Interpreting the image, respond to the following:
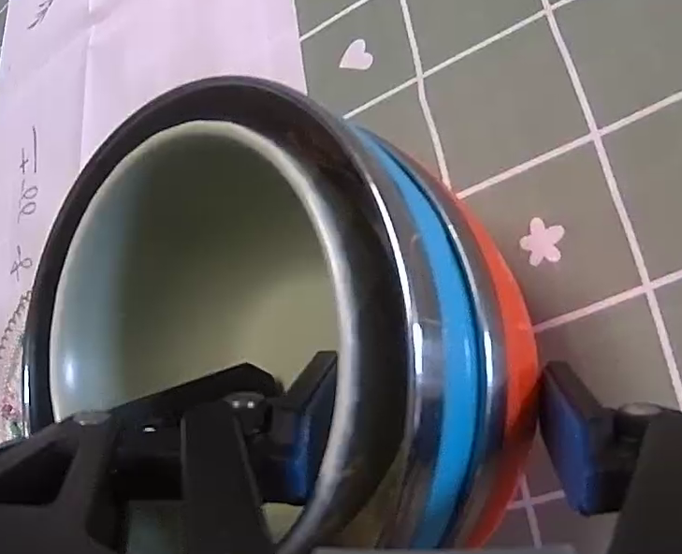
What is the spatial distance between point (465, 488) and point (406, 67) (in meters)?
0.164

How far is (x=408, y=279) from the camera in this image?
0.113 meters

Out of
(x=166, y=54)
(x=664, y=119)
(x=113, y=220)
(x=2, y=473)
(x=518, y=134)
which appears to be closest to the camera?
(x=2, y=473)

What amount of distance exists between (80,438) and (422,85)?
179 millimetres

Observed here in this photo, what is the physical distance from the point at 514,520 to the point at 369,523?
9.5 cm

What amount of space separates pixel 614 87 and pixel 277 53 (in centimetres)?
14.7

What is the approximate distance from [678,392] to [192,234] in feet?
0.422

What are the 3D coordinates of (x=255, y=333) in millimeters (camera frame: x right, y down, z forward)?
(-21, 14, 171)

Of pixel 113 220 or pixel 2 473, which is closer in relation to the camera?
pixel 2 473

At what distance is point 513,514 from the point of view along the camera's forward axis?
0.191 metres

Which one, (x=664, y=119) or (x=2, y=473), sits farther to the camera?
(x=664, y=119)

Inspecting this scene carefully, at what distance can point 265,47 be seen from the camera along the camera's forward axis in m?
0.289

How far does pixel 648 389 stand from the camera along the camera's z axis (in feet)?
0.564

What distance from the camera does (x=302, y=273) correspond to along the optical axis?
16.4 centimetres

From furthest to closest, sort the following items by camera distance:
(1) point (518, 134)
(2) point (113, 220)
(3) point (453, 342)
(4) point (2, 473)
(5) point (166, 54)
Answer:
(5) point (166, 54) > (1) point (518, 134) > (2) point (113, 220) > (3) point (453, 342) > (4) point (2, 473)

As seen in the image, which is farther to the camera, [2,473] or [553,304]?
[553,304]

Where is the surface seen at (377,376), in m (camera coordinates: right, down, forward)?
(0.006, 0.016, 0.111)

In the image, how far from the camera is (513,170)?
20.7 centimetres

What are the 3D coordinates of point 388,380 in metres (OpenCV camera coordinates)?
(0.007, 0.017, 0.112)

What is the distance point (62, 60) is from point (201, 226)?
32.2 centimetres

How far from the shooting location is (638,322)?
0.176 metres

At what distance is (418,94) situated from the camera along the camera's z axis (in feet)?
0.768

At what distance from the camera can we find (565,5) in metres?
0.204
